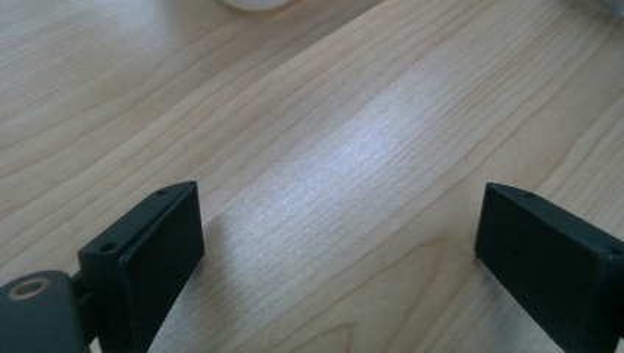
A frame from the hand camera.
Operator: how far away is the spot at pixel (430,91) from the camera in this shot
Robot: The spot at pixel (430,91) sits about 0.131 m away.
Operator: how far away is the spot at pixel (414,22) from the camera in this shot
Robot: The spot at pixel (414,22) sits about 0.148 m away.
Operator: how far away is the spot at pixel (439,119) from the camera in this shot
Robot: The spot at pixel (439,119) sits about 0.125 m away.
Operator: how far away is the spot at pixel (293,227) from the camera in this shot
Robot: The spot at pixel (293,227) sits about 0.107 m away.
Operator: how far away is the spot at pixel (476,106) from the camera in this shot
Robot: The spot at pixel (476,106) sits about 0.127 m away.
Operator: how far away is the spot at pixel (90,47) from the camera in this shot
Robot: The spot at pixel (90,47) sits about 0.143 m away.
